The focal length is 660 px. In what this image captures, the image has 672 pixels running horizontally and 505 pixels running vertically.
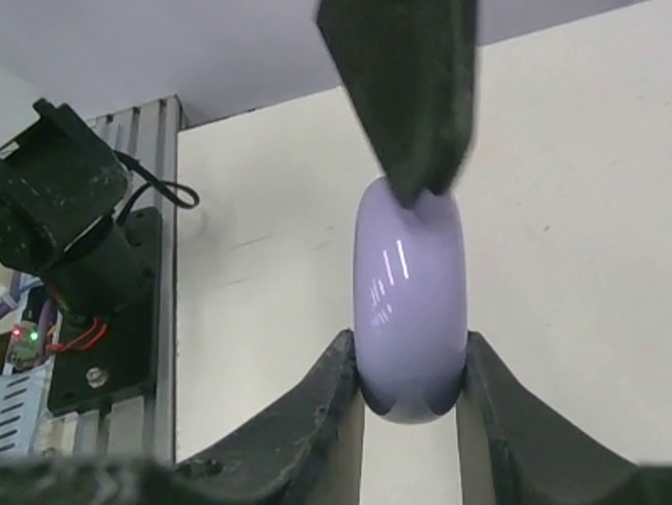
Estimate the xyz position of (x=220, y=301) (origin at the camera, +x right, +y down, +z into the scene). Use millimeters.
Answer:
(-81, 35, 485)

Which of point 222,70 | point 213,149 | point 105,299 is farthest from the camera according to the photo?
point 222,70

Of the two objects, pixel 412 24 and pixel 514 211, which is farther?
pixel 514 211

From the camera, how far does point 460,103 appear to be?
3.78 inches

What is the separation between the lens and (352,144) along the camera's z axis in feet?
1.96

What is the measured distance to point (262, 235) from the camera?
53.0 centimetres

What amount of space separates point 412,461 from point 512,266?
0.16 m

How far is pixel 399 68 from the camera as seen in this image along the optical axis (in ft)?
0.34

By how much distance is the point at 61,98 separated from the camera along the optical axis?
0.73 m

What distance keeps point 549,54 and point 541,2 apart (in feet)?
0.45

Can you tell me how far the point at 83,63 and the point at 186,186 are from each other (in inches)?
9.46

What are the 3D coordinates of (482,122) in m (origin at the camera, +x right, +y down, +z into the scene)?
(0.130, -0.115, 0.573)

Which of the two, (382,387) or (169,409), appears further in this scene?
(169,409)

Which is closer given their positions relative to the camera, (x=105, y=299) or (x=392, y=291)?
(x=392, y=291)

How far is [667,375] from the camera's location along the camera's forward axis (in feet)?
1.14

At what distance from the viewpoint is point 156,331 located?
47.3 cm

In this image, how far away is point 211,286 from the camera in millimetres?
500

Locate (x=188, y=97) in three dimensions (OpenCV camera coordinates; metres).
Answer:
(-0.159, -0.170, 0.750)

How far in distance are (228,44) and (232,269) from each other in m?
0.32

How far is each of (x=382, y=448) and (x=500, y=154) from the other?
0.28 m

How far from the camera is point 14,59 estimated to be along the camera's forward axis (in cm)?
70.1

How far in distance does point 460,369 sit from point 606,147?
1.464 ft

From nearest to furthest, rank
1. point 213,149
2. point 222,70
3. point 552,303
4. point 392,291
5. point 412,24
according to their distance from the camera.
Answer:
point 412,24 → point 392,291 → point 552,303 → point 213,149 → point 222,70
